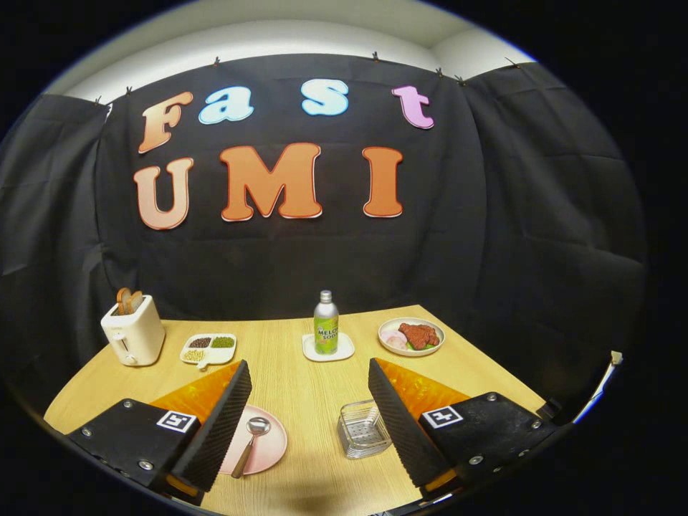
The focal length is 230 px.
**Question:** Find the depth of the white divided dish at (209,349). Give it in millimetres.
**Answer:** 515

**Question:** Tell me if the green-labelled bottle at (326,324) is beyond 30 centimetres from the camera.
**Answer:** yes

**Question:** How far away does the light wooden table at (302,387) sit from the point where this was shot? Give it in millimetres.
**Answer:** 433

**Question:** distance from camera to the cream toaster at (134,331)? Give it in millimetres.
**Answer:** 365

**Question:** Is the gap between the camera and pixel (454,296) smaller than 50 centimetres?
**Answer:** no

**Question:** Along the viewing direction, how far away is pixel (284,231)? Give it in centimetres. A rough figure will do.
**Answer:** 79

